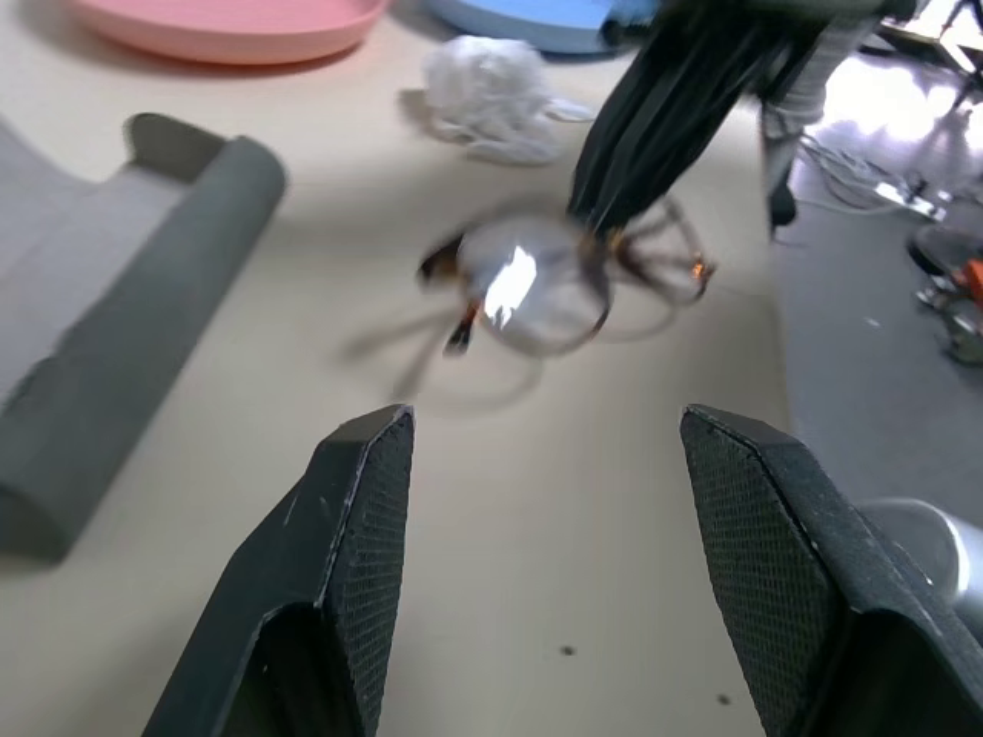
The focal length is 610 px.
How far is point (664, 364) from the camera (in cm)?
21.6
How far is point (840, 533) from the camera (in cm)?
6.4
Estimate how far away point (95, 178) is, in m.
0.238
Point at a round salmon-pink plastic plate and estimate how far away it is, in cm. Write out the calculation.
Pixel: (217, 31)
Opposite edges: (95, 32), (367, 32)
Span in the image = 367 - 95 = 272 px
Real span ≈ 14.0 cm
Depth = focal length × real span / span in the image = 610 × 14.0 / 272 = 31.4 cm
